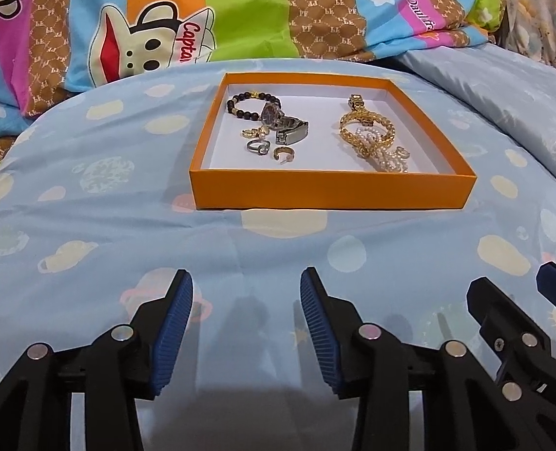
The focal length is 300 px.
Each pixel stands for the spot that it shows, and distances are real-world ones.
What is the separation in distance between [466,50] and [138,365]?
0.85 metres

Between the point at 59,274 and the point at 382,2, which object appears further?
the point at 382,2

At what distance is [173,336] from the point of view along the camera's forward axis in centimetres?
8.9

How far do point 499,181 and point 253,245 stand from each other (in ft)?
0.83

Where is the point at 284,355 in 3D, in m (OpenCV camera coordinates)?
(0.004, 0.063, 0.137)

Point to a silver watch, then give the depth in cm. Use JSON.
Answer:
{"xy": [286, 125], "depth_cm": 28.0}

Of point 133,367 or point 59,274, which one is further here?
point 59,274

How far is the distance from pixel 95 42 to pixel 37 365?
0.49 m

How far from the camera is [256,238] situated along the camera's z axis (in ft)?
0.61

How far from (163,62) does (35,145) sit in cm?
25.2

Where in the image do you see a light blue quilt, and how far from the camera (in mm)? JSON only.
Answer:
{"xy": [128, 232], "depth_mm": 184}

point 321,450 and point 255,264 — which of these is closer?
point 321,450

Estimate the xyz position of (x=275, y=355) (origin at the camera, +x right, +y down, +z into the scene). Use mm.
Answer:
(0, 63, 136)

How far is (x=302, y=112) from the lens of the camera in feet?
1.02

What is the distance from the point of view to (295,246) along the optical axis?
0.599ft

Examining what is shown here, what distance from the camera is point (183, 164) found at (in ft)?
0.78

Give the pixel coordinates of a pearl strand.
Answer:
(384, 159)

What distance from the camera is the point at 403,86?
0.40m

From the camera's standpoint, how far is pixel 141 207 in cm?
20.1

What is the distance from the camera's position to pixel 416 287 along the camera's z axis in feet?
0.54
